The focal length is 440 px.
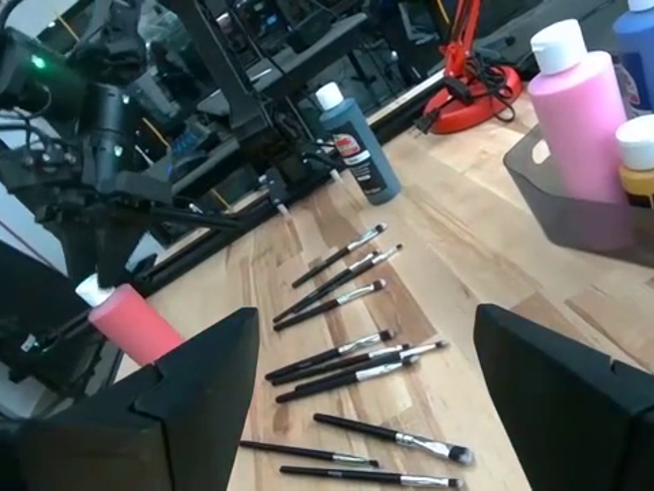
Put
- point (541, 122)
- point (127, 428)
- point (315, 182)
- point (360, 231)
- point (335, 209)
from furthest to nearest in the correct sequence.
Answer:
point (315, 182) → point (335, 209) → point (360, 231) → point (541, 122) → point (127, 428)

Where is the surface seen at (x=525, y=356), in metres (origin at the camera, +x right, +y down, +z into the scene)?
(0.037, 0.021, 0.082)

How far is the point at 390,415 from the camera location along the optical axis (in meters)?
0.325

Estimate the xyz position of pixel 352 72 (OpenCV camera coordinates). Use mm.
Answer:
(244, -1660, 4238)

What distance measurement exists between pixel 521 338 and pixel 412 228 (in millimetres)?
428

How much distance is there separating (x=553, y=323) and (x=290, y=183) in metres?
0.536

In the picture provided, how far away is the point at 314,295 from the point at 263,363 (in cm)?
9.3

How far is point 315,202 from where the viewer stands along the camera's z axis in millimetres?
717

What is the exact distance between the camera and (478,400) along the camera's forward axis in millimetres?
296

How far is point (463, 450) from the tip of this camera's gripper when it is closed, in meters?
0.207

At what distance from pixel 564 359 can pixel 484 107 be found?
601 millimetres

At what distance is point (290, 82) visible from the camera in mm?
1170

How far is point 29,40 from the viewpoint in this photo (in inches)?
15.56

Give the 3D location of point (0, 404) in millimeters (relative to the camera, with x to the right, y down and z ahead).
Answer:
(-2050, 997, 2770)

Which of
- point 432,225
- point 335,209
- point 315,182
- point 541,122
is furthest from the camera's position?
point 315,182

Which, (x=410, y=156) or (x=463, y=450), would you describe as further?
(x=410, y=156)

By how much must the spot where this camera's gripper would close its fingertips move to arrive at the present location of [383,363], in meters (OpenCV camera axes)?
(0.035, 0.079, 0.254)

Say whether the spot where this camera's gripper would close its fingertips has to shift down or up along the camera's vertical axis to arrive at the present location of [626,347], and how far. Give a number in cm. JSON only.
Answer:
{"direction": "down", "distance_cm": 4.5}

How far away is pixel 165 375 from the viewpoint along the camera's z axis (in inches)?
2.74

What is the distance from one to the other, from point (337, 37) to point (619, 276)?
1034 mm

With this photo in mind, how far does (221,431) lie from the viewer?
8.0 centimetres

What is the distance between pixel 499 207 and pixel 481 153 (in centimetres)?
13.2

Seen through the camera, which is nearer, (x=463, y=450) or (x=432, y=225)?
(x=463, y=450)

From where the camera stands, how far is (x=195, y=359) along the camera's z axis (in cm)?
7.5

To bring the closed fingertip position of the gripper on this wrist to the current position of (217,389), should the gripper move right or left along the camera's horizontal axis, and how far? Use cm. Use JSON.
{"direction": "left", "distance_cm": 3.1}

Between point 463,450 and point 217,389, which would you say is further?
point 463,450

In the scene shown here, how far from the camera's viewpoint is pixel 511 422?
89 mm
